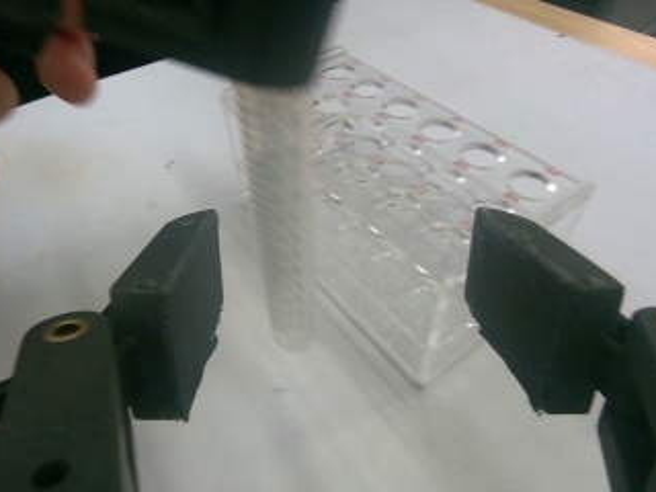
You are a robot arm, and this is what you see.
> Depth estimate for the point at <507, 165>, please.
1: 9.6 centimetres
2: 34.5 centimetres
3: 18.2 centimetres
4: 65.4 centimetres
3
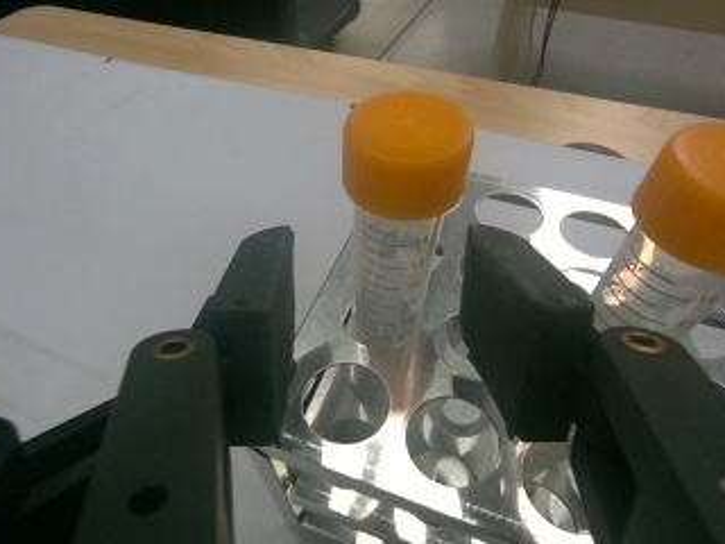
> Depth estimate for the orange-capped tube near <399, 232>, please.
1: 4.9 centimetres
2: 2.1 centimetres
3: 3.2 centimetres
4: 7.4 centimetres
4
